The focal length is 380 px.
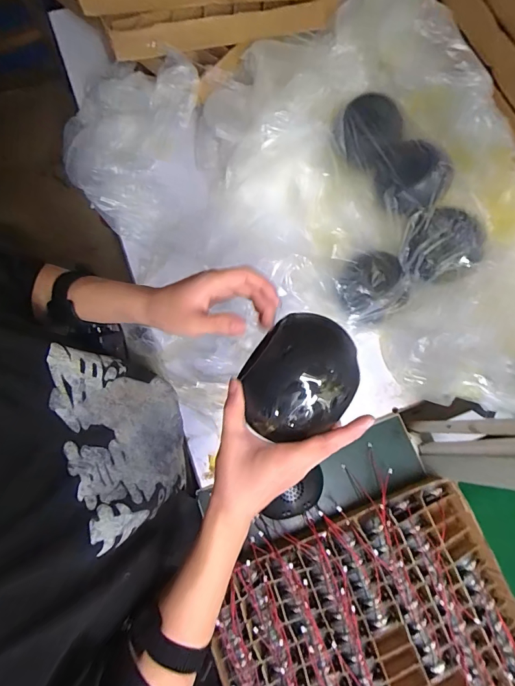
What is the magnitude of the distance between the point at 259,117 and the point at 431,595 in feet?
2.817

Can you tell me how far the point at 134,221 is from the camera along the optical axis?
77.1 cm

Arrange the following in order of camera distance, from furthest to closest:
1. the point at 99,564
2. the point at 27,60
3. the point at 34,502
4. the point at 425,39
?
the point at 27,60
the point at 425,39
the point at 99,564
the point at 34,502

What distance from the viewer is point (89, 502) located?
0.975 ft

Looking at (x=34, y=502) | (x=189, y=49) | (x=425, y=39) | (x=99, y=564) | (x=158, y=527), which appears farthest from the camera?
(x=189, y=49)

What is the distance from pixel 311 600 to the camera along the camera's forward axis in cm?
58.4

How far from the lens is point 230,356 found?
70.7 cm

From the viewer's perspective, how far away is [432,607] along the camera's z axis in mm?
582

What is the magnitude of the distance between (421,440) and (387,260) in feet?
1.088

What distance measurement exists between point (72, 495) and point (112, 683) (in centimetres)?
15.6

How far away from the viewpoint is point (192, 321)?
0.347 metres

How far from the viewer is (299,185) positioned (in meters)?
0.687

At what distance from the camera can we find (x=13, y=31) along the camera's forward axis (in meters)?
1.745

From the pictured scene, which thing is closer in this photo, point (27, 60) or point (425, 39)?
point (425, 39)

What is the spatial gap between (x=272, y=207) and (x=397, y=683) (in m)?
0.798

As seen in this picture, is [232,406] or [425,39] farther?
[425,39]

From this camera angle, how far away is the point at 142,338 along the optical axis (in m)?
0.697

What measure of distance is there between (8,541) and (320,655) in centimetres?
54.1

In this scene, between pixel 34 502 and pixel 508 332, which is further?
pixel 508 332

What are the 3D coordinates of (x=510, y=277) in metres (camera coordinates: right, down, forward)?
(0.440, -0.114, 0.657)

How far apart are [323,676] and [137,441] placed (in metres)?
0.476

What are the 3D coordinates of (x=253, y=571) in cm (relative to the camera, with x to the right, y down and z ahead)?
(-0.6, 35.8, 59.2)

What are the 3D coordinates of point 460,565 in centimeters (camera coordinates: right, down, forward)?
(32.3, 35.4, 60.3)
